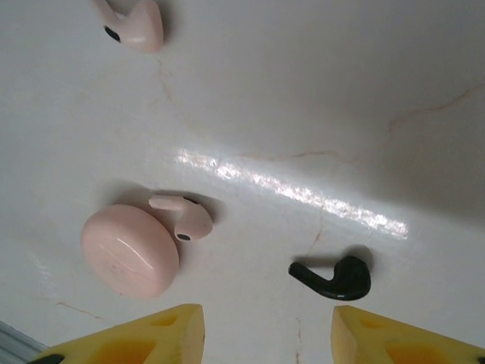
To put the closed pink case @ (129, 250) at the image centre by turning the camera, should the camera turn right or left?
left
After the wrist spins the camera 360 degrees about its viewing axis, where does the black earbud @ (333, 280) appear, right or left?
right
